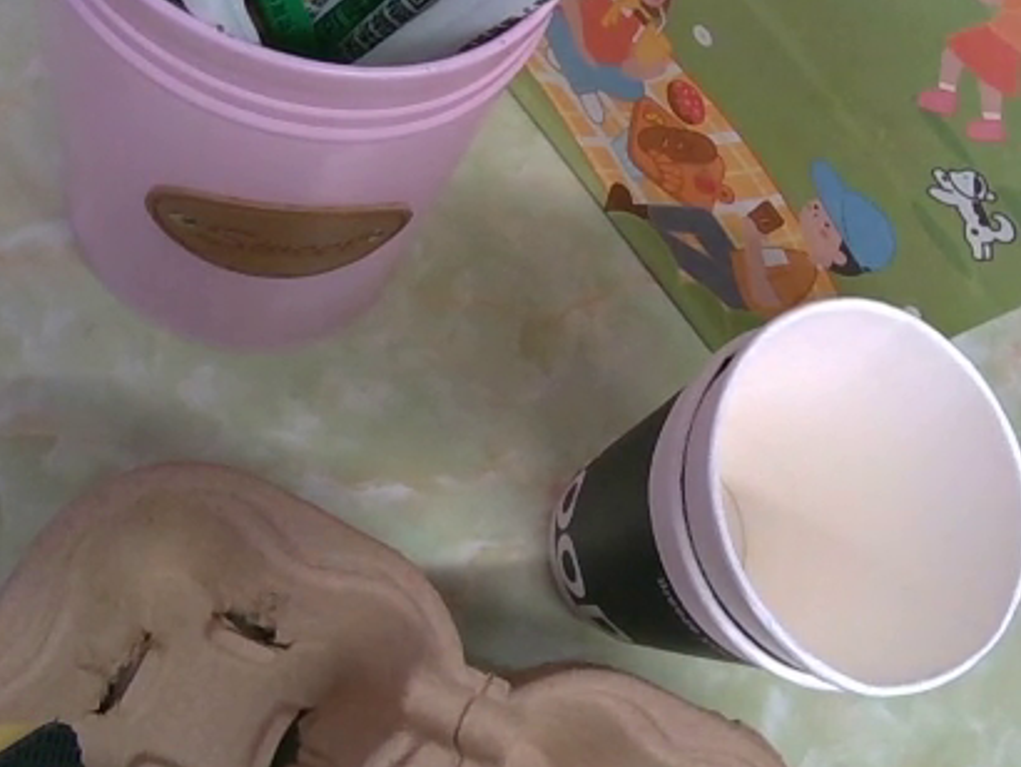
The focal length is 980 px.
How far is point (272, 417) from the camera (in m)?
0.297
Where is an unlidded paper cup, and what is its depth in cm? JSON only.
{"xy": [810, 521], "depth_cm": 29.3}
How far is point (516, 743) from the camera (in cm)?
27.5
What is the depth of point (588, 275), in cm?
35.0
